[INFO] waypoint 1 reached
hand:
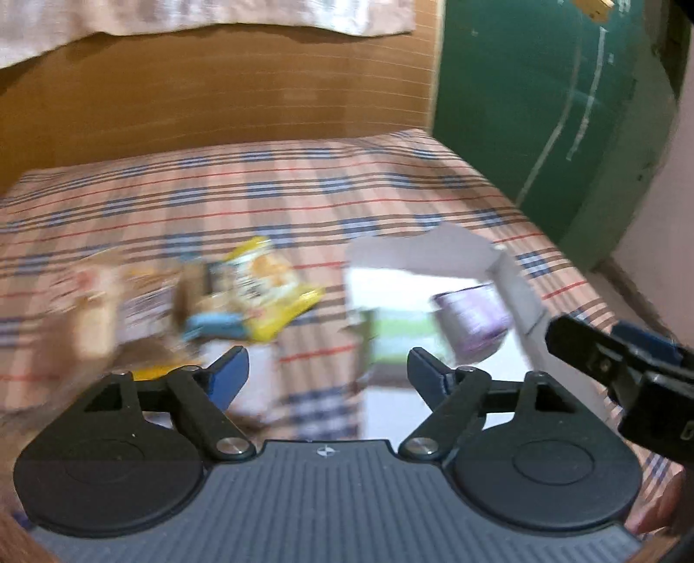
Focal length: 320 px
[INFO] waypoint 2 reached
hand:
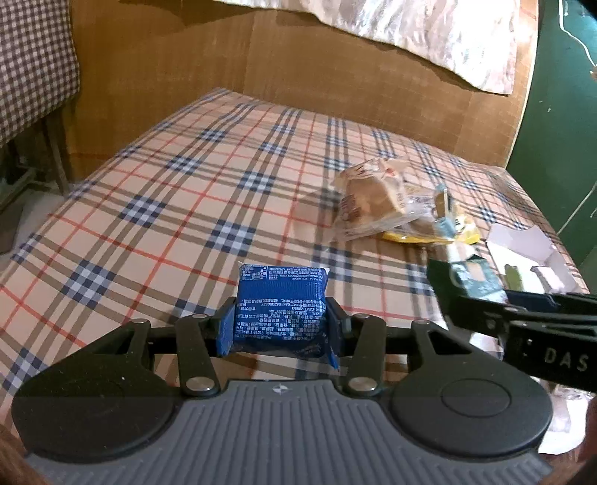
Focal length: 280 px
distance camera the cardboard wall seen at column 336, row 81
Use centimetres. About 69.8 cm.
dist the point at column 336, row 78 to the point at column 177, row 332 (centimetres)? About 81.0 cm.
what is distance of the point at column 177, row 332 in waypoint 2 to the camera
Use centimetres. About 8.8 cm.
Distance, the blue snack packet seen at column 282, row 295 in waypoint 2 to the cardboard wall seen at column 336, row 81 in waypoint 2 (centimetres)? About 76.6 cm.
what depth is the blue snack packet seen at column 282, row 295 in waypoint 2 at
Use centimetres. About 13.5 cm.
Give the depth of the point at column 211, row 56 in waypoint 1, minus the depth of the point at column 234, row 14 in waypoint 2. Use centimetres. -10.7 cm.
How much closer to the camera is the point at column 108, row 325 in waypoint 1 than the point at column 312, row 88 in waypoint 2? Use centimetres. 55.4 cm.
